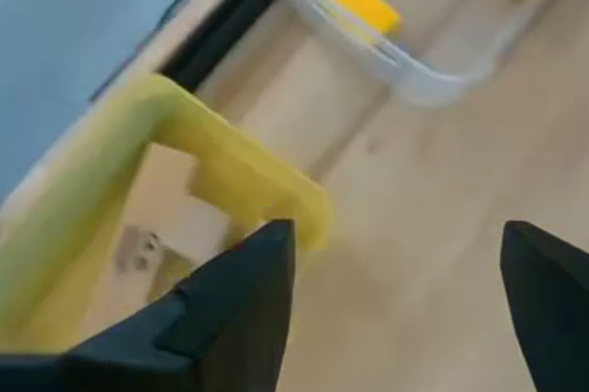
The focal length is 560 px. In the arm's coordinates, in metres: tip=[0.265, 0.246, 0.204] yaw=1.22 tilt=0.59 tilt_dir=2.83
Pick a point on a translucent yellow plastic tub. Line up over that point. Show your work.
Translucent yellow plastic tub: at (17, 307)
Where the gripper would land: (386, 273)
Error right in the image ~ -0.205 m
Error up in the image ~ -0.020 m
Image right, in the arm's axes = (cos(yaw), sin(yaw)) = (cos(1.22), sin(1.22)) = (0.344, 0.939)
Image up, in the arm's axes = (-sin(yaw), cos(yaw)) = (-0.939, 0.344)
Move = error right * image right + error up * image up = -0.205 * (0.344, 0.939) + (-0.020) * (-0.939, 0.344) = (-0.052, -0.199) m
New position = tip + move = (0.265, 0.246) + (-0.052, -0.199) = (0.213, 0.047) m
Distance to move = sqrt((-0.052)**2 + (-0.199)**2) = 0.206 m
Lined up already (within 0.02 m)? 0.206 >= 0.02, so no
